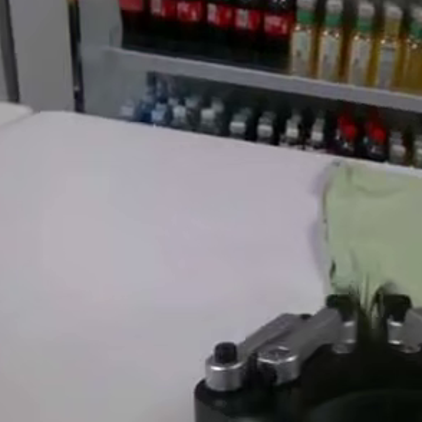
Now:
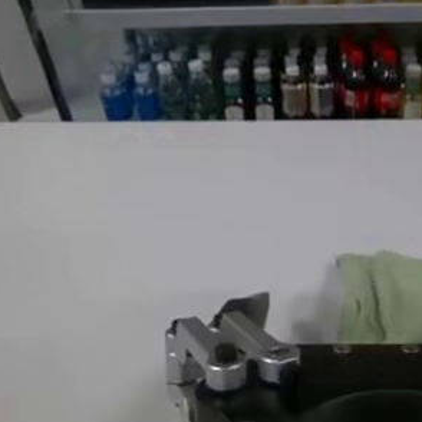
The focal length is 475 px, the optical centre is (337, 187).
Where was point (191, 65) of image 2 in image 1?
[204, 112]
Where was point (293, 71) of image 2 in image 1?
[293, 133]
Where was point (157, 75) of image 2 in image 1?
[171, 116]
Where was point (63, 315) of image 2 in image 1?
[118, 229]
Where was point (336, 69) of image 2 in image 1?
[331, 138]
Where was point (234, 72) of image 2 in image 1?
[240, 125]
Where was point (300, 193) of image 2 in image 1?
[295, 191]
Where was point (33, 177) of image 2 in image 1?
[94, 149]
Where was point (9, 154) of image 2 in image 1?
[74, 131]
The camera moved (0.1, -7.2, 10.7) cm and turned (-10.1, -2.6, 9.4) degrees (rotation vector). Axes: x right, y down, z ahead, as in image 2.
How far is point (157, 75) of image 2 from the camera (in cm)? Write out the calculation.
Match in image 1: (171, 116)
Lens distortion: small
Corrected for the turn = (171, 116) rotated by (10.1, 2.6, -9.4) degrees = (173, 57)
Shift in y = 57 - 75 = -18 px
Pixels from centre = 57 - 187 = -130 px
Depth = (focal length * move down - pixels from centre * move ahead) / shift = (475 * (-7.2) - (-130) * 10.7) / (-18) = (-3420 - (-1391)) / (-18) = -2029 / (-18) = 112.7 cm
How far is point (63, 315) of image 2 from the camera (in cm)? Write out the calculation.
Match in image 1: (118, 229)
Lens distortion: small
Corrected for the turn = (118, 229) rotated by (10.1, 2.6, -9.4) degrees = (148, 178)
Shift in y = 178 - 315 = -137 px
Pixels from centre = 178 - 187 = -9 px
Depth = (focal length * move down - pixels from centre * move ahead) / shift = (475 * (-7.2) - (-9) * 10.7) / (-137) = (-3420 - (-96.3)) / (-137) = -3323.7 / (-137) = 24.3 cm
